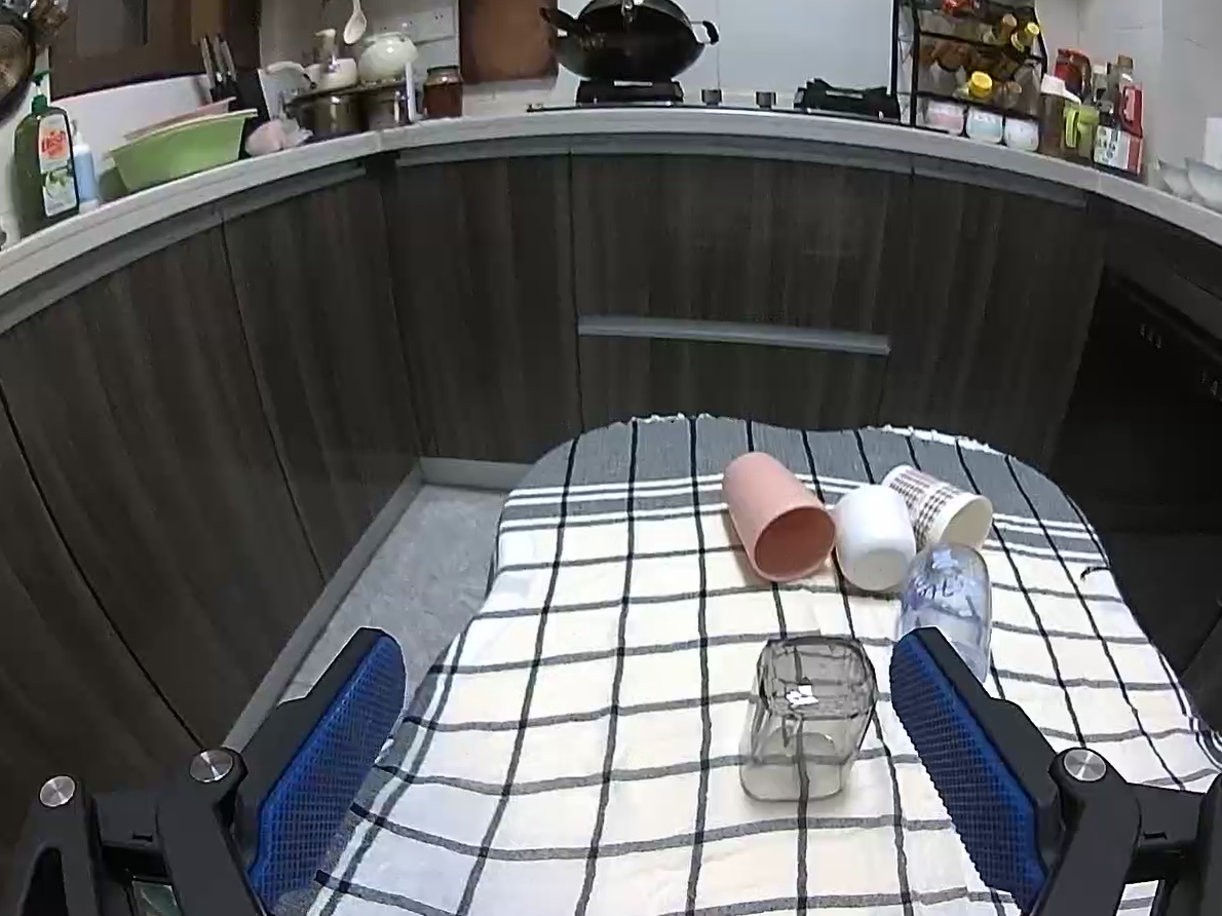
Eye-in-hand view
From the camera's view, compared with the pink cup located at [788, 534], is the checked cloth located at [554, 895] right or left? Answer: left
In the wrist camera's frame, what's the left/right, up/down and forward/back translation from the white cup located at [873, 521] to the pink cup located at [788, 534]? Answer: left 6.1 cm / down 1.4 cm / forward 4.3 cm
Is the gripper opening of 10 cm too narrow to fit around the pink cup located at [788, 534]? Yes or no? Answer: no
